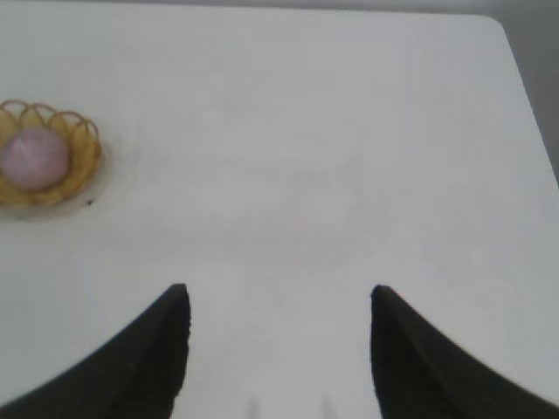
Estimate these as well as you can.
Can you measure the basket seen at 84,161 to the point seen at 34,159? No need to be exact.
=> approximately 2 inches
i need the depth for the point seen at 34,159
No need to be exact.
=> approximately 17 inches
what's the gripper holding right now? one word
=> Nothing
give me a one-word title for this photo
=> Tabletop
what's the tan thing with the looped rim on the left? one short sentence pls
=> It looks like a small woven basket.
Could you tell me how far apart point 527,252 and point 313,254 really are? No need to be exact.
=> approximately 8 inches
